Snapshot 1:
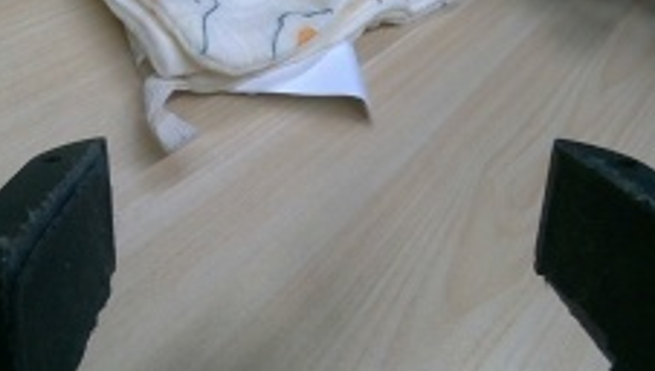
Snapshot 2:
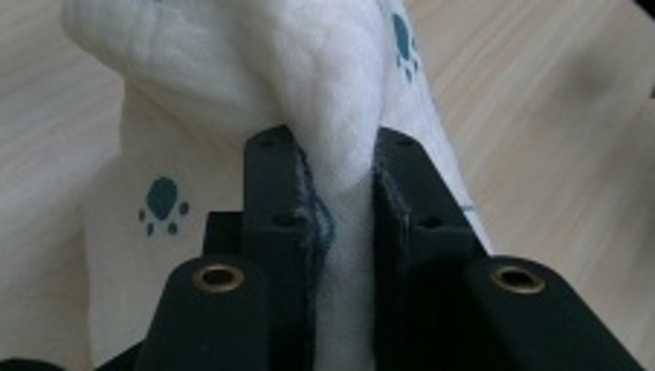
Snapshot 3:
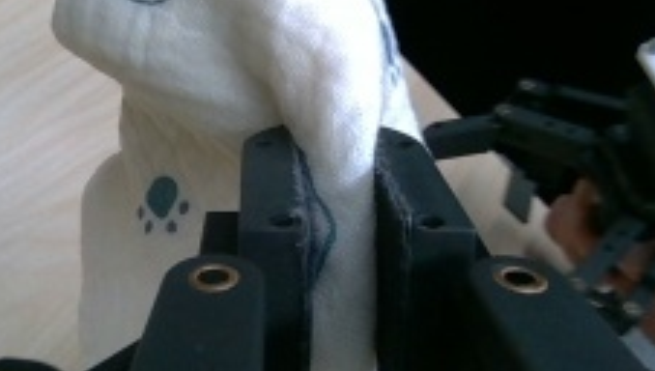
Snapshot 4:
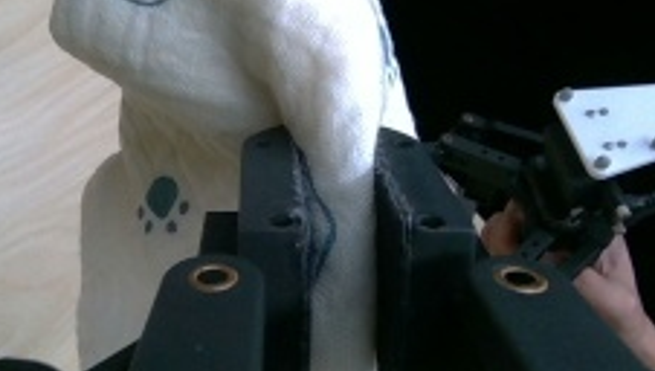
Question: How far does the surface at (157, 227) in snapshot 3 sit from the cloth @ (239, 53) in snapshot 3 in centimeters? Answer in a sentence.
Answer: As the crow flies, the cloth @ (239, 53) in snapshot 3 to the surface at (157, 227) in snapshot 3 is 5.6 cm.

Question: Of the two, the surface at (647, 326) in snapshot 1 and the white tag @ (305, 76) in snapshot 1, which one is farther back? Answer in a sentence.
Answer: Of the surface at (647, 326) in snapshot 1 and the white tag @ (305, 76) in snapshot 1, the camera is farther from the white tag @ (305, 76) in snapshot 1.

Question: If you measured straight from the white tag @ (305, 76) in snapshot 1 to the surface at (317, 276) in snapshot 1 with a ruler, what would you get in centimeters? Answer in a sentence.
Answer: A string stretched from the white tag @ (305, 76) in snapshot 1 to the surface at (317, 276) in snapshot 1 would measure 6.5 cm.

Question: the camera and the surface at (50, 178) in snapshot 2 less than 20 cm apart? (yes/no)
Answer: Yes

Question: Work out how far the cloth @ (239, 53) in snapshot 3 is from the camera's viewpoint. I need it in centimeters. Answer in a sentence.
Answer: The distance from the camera to the cloth @ (239, 53) in snapshot 3 is 9.7 cm.

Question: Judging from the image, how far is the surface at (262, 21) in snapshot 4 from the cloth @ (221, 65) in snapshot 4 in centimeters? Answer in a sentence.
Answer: A straight line from the surface at (262, 21) in snapshot 4 to the cloth @ (221, 65) in snapshot 4 would be 1.1 cm long.

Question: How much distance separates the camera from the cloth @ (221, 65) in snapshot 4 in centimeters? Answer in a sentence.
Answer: Seen from the camera, the cloth @ (221, 65) in snapshot 4 lies at a depth of 9.9 cm.

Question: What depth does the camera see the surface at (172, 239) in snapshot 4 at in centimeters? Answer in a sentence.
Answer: The range from the camera to the surface at (172, 239) in snapshot 4 is 13.3 cm.

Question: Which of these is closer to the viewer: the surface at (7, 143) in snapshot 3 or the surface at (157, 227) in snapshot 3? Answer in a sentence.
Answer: Of the surface at (7, 143) in snapshot 3 and the surface at (157, 227) in snapshot 3, nearest the camera position is the surface at (157, 227) in snapshot 3.

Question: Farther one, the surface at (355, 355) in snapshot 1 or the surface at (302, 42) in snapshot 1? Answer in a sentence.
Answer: From the camera's viewpoint, the farther of the surface at (355, 355) in snapshot 1 and the surface at (302, 42) in snapshot 1 is the surface at (302, 42) in snapshot 1.

